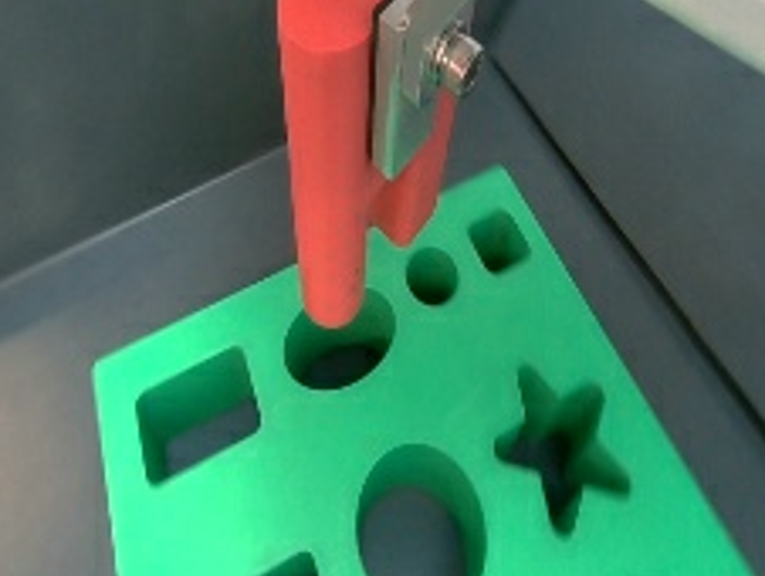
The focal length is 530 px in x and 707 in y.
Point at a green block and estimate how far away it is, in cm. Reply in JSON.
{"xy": [475, 374], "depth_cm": 24.4}
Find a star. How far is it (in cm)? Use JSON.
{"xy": [556, 438], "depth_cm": 27.5}
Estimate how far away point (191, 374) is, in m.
0.254
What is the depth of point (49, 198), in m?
0.321
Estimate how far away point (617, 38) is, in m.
0.336
